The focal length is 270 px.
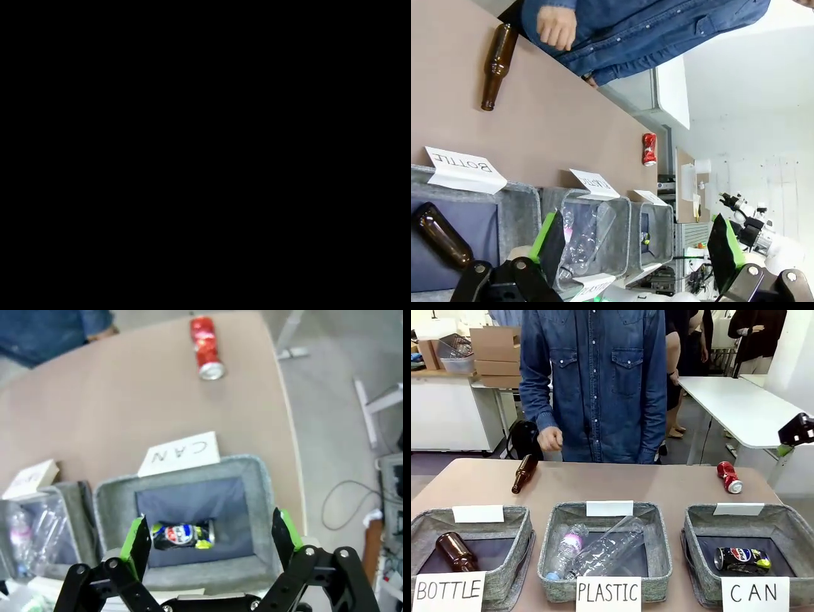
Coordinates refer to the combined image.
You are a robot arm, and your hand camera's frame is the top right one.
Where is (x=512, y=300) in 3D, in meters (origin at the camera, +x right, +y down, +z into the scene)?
(-0.040, 0.058, 0.090)

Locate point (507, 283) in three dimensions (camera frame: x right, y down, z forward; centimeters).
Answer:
(-4.0, 4.9, 8.7)

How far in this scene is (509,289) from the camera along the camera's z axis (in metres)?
0.087

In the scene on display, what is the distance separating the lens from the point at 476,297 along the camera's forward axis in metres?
0.076

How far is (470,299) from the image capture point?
0.073 meters

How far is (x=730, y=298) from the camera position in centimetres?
7.7

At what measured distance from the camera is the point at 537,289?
3.30 inches

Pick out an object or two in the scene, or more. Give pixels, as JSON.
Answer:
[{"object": "red can", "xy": [649, 149]}]

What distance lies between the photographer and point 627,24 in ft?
2.044

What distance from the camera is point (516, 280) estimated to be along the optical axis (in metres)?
0.087

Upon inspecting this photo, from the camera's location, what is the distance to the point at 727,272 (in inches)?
4.08
